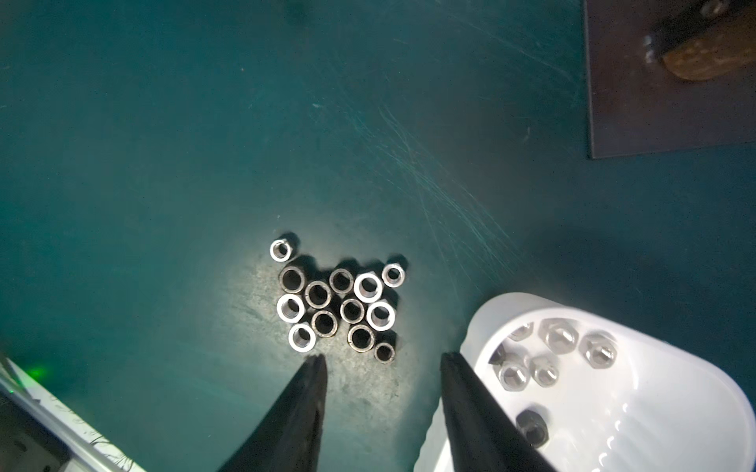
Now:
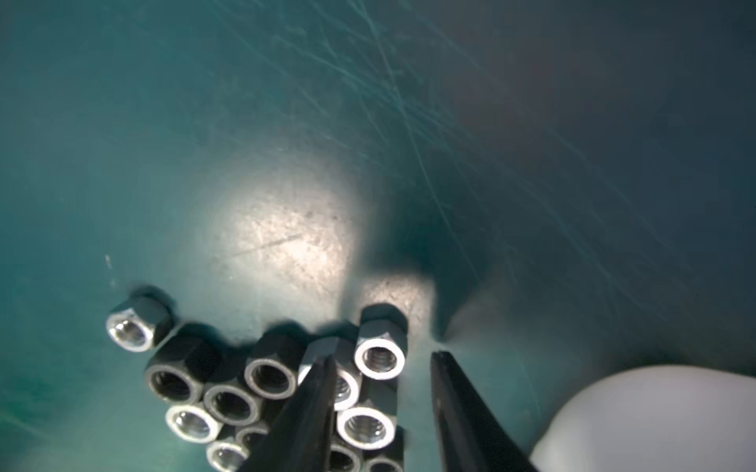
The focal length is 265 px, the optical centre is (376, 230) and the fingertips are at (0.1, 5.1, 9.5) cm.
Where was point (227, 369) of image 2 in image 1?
[318, 278]
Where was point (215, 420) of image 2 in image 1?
[304, 305]
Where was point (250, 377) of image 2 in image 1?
[333, 277]
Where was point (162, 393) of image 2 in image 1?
[284, 284]
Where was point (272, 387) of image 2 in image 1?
[340, 286]
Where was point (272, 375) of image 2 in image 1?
[341, 279]
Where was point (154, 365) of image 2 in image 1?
[287, 267]
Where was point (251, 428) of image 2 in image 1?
[323, 310]
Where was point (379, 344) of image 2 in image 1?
[395, 267]
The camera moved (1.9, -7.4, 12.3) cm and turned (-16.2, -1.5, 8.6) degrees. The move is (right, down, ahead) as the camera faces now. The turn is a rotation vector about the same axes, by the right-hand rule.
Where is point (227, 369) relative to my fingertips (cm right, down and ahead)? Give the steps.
In image 1: (318, 278)
Lens distortion: small
Corrected for the turn = (318, 278) rotated by (16.2, 1.5, -8.6) degrees = (328, 210)
Parallax in y = 210 − 369 = -159 px
Pixels from centre = 210 − 230 = -20 px
Depth = (focal length × move down − pixels from centre × move ahead) / parallax = (265 × (-7.4) − (-20) × 12.3) / (-159) = (-1961 − (-246)) / (-159) = -1715 / (-159) = 10.8 cm
Right of the camera ≈ -6.1 cm
Down from the camera ≈ 5.3 cm
From the fingertips = (right, down, depth) − fingertips = (-6.1, 5.3, 10.8) − (0.1, 5.1, 9.5) = (-6.2, 0.2, 1.3) cm
Between the fingers? no
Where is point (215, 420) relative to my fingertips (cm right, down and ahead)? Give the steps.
In image 1: (304, 305)
Lens distortion: small
Corrected for the turn = (304, 305) rotated by (16.2, 1.5, -8.6) degrees = (320, 237)
Parallax in y = 237 − 420 = -183 px
Pixels from centre = 237 − 230 = 7 px
Depth = (focal length × move down − pixels from centre × move ahead) / parallax = (265 × (-7.4) − 7 × 12.3) / (-183) = (-1961 − 86.1) / (-183) = -2047.1 / (-183) = 11.2 cm
Right of the camera ≈ -6.8 cm
Down from the camera ≈ 7.5 cm
From the fingertips = (right, down, depth) − fingertips = (-6.8, 7.5, 11.2) − (0.1, 5.1, 9.5) = (-6.9, 2.4, 1.7) cm
Between the fingers? no
